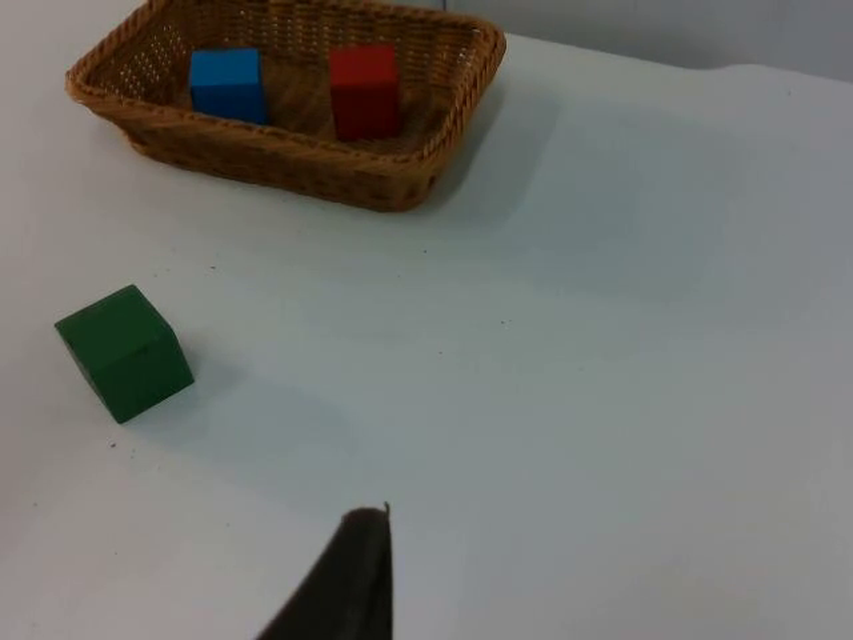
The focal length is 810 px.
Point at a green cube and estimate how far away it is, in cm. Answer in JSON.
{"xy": [125, 350], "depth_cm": 44.7}
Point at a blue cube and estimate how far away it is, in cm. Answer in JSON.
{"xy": [227, 90], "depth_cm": 59.0}
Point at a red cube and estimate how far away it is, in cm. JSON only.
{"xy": [365, 80], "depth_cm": 59.0}
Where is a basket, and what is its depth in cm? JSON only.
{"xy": [131, 79], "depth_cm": 63.5}
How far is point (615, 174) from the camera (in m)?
0.611
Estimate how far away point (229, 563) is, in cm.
41.4
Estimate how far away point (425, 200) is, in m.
0.596
